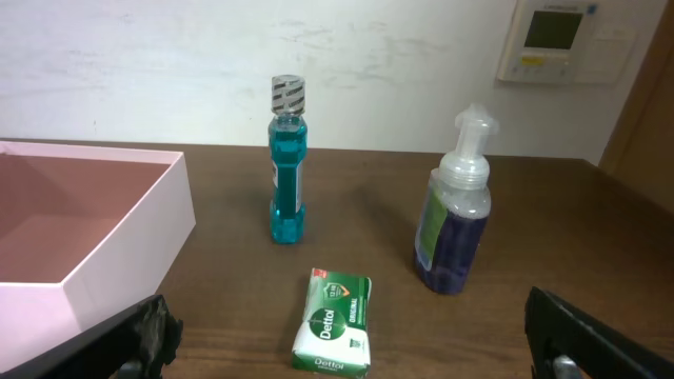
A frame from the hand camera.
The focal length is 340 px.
### From the camera's view, to catch the green soap pack at (331, 347) before it topples sideways into the bottle at (457, 206), put the support on its left or right side?
right

### If this photo were flipped horizontally, which side of the bottle at (457, 206) would the green soap pack at (331, 347) appear on, left or right?
right

